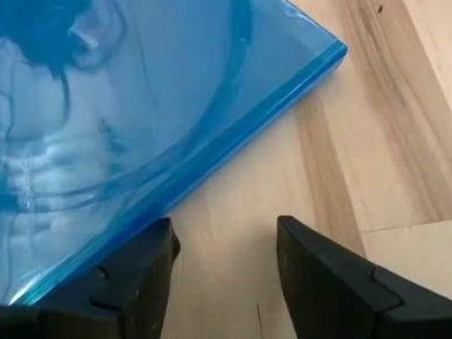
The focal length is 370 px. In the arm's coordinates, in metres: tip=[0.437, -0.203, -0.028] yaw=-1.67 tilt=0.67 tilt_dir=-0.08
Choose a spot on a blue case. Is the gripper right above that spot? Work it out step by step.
Blue case: at (48, 89)
Going straight down, the gripper lands at: (224, 240)
Error right in the image ≈ -0.060 m
Error up in the image ≈ 0.052 m
Image right, in the arm's axes = (cos(yaw), sin(yaw)) = (cos(-1.67), sin(-1.67)) = (-0.099, -0.995)
Image up, in the arm's axes = (-sin(yaw), cos(yaw)) = (0.995, -0.099)
Move = error right × image right + error up × image up = -0.060 × (-0.099, -0.995) + 0.052 × (0.995, -0.099) = (0.058, 0.055) m
New position = tip + move = (0.437, -0.203) + (0.058, 0.055) = (0.495, -0.148) m
Length of the move = √(0.058² + 0.055²) = 0.080 m
Lined up (within 0.02 m)? 0.080 ≥ 0.02, so no
